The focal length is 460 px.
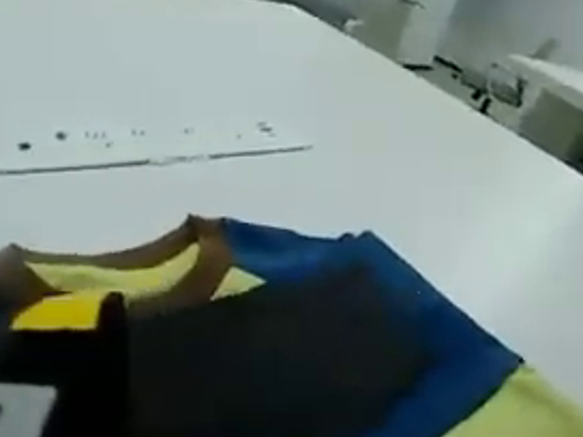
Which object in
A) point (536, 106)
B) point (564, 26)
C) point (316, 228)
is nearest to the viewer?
point (316, 228)

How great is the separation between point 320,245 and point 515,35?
501.8 centimetres

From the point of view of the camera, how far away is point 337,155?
1.441ft

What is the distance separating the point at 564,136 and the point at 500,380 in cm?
251.6

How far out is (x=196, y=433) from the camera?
17.8 cm

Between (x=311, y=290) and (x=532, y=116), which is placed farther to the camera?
(x=532, y=116)

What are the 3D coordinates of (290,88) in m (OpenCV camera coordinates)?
(-0.003, -0.161, 0.551)

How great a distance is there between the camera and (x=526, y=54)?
419.3 centimetres

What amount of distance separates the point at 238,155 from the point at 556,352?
296 millimetres

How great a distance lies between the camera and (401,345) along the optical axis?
0.247 m

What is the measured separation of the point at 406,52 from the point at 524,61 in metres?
2.406

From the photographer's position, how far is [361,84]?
0.656 meters

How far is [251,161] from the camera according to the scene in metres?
0.382

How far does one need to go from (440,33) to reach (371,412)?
4.799 meters

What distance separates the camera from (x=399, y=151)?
495 millimetres

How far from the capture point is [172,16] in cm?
65.7

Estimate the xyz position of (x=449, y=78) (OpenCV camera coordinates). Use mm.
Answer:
(1684, -1481, 4474)

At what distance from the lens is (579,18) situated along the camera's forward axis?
368.3 centimetres

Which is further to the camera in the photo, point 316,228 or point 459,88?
point 459,88

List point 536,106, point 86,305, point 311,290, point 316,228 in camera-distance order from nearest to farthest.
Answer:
point 86,305 < point 311,290 < point 316,228 < point 536,106

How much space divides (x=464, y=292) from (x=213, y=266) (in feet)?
0.586

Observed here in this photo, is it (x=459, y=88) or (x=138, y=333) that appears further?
(x=459, y=88)

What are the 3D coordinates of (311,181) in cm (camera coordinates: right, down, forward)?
(1.7, -3.2, 38.7)
